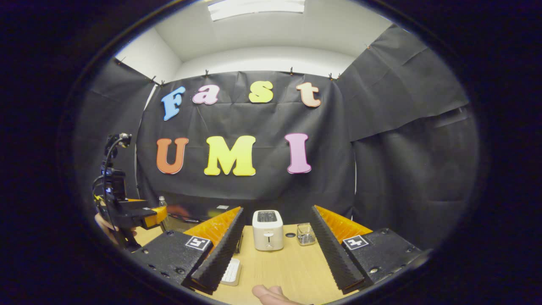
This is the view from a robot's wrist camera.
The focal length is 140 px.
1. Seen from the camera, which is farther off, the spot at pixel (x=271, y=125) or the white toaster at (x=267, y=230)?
the spot at pixel (x=271, y=125)
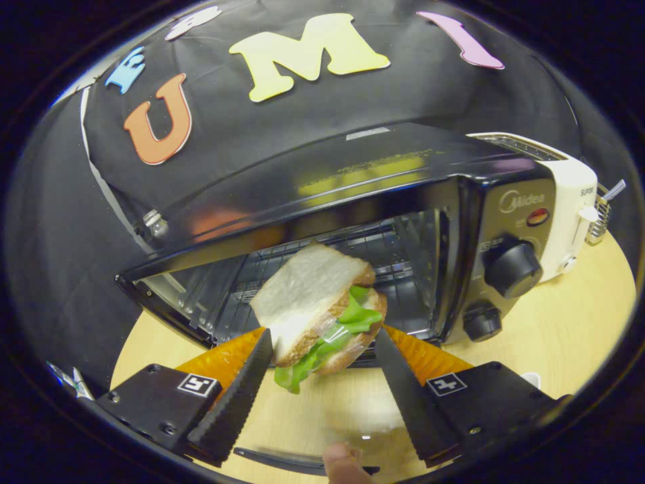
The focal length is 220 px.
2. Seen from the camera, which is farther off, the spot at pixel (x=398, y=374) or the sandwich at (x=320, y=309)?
the sandwich at (x=320, y=309)
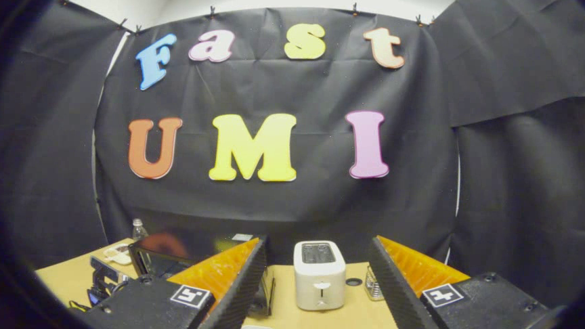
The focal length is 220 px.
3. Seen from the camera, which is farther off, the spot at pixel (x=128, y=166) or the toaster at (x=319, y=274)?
the spot at pixel (x=128, y=166)
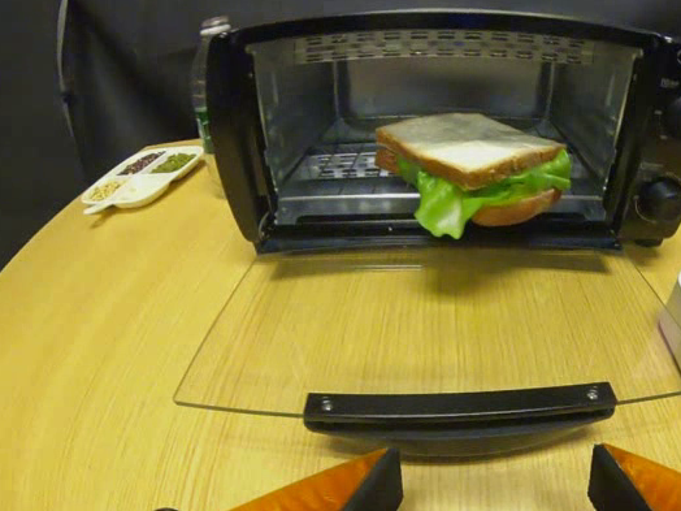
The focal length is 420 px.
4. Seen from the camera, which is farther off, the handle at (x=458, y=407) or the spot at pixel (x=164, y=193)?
the spot at pixel (x=164, y=193)
